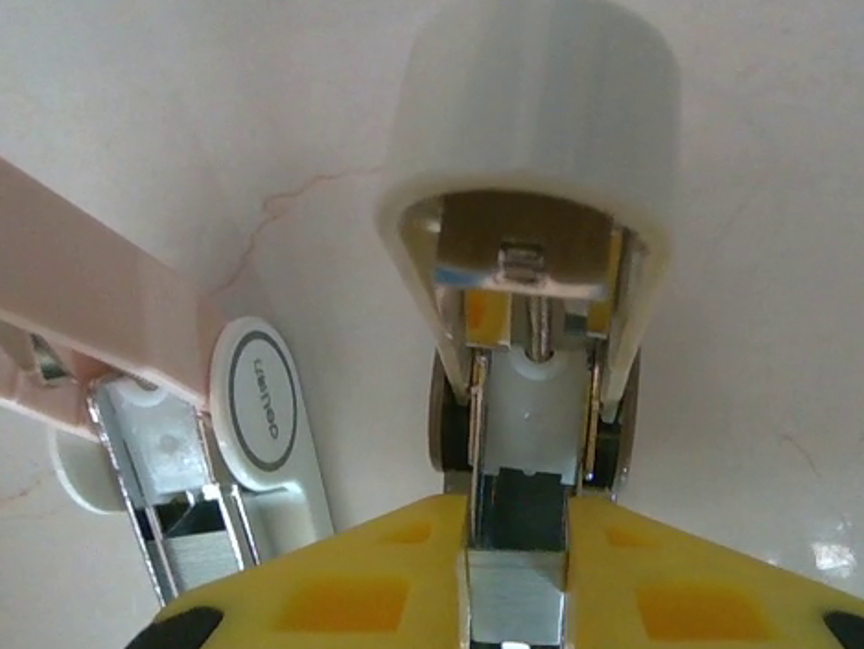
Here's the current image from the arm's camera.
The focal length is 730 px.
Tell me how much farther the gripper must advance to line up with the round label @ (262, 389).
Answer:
1.9 cm
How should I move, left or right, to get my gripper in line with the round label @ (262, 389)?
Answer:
left
